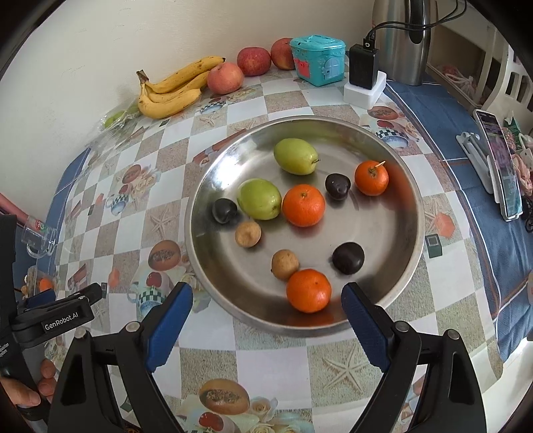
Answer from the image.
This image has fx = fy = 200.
Set down on a tray, which would leave less free space on it, the dark plum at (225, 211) or the round metal tray at (385, 224)? Answer in JSON. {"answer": "the round metal tray"}
Making a two-panel strip of the dark plum and the orange at (308, 286) arranged as they are in the photo, which panel goes on the right, the dark plum or the orange at (308, 286)? Answer in JSON. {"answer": "the orange"}
Is a small cleared corner of the counter enough for the round metal tray at (385, 224) if it's enough for the orange at (308, 286)? Answer in JSON. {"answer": "no"}
If the orange at (308, 286) and the dark plum traded places, would the orange at (308, 286) then be on the right or left of the dark plum in the photo? Answer in JSON. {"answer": "left"}
With y growing downward, would a filter keeping objects whose y is smaller than the y of the orange at (308, 286) keep the dark plum? Answer in JSON. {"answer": "yes"}
